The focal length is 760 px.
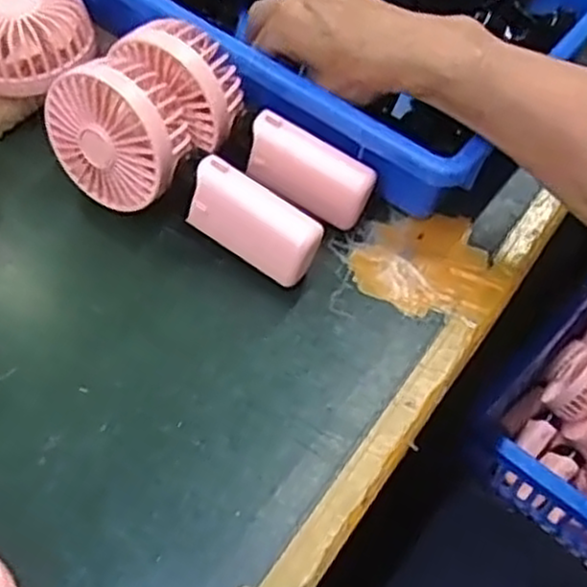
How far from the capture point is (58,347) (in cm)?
42.5

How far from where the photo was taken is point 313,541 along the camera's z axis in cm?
36.9

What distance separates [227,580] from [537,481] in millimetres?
474

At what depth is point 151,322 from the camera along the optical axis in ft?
1.44

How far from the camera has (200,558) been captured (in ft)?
1.19

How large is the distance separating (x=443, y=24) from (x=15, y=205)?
0.28m

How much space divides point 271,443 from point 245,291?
0.330 ft

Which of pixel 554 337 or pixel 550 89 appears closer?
pixel 550 89

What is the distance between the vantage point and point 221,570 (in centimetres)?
35.9

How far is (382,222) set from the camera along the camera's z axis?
19.80 inches

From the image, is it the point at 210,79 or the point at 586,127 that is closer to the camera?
the point at 586,127

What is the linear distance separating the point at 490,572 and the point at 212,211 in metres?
0.32

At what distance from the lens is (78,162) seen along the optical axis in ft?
1.57

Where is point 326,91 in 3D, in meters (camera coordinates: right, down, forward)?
(0.019, -0.119, 0.457)

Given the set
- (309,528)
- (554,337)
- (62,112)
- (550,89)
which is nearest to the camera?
(309,528)

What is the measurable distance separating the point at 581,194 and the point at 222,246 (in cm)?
20.5

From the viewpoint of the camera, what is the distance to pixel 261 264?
45.2 cm

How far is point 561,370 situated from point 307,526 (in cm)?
61.7

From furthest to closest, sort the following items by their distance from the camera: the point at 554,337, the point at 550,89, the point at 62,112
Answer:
the point at 554,337 → the point at 62,112 → the point at 550,89

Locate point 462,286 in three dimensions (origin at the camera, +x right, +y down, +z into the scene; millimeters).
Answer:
(103, -4, 466)

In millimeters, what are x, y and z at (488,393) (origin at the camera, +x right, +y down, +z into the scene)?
(213, 110, 833)

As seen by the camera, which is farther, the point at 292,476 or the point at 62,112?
the point at 62,112

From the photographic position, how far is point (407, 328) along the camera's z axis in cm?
44.9
